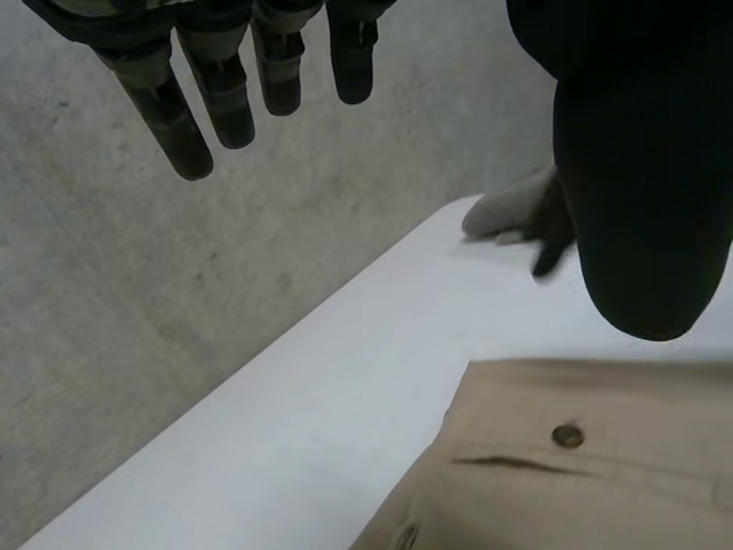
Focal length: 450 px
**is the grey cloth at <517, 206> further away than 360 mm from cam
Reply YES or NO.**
YES

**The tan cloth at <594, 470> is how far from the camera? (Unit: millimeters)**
266

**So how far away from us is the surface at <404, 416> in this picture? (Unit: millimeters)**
405

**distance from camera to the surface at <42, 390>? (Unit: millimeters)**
541

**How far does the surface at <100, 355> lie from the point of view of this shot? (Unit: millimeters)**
579

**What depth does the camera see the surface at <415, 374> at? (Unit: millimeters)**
459

